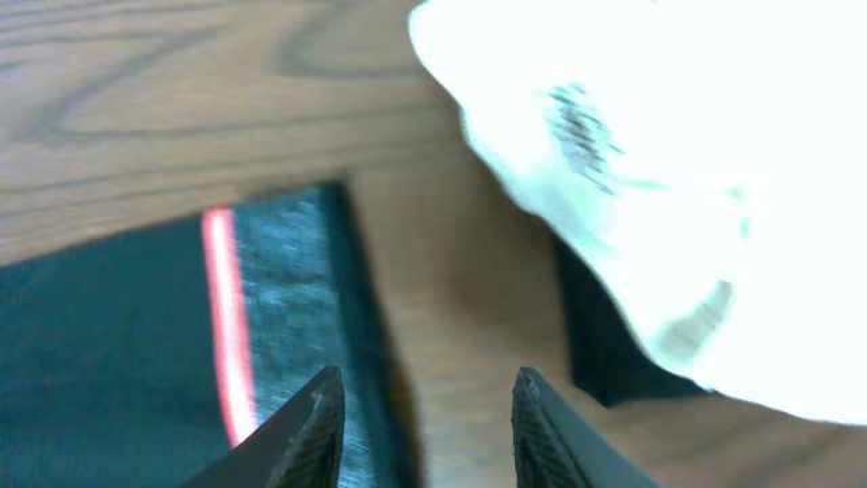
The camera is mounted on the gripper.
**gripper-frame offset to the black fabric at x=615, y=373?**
6.9 centimetres to the right, 4.1 centimetres down, 5.7 centimetres forward

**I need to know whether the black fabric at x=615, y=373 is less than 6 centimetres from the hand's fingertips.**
no

